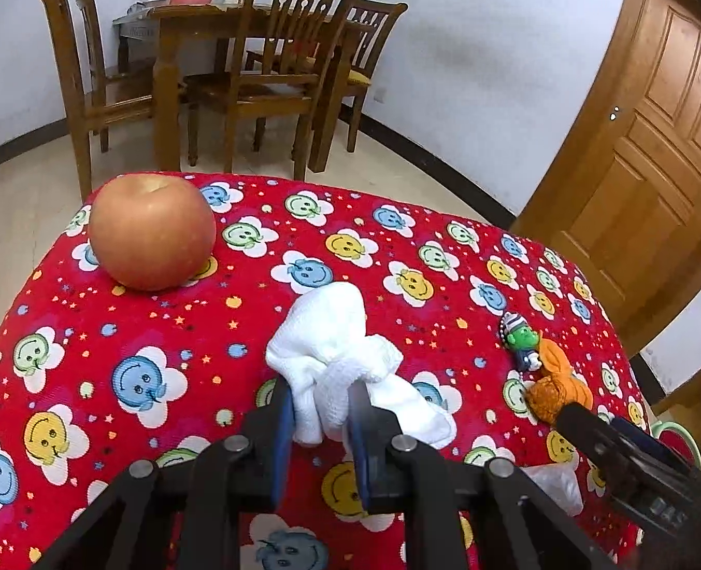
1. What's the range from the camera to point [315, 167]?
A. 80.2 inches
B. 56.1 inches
B
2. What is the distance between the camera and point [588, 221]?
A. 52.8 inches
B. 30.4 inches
A
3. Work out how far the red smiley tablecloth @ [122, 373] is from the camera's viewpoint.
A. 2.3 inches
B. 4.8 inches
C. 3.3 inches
B
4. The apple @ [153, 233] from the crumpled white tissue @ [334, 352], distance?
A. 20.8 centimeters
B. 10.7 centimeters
B
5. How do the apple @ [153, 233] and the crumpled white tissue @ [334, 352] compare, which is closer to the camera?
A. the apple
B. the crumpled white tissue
B
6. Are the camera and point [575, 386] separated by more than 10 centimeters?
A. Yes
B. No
A
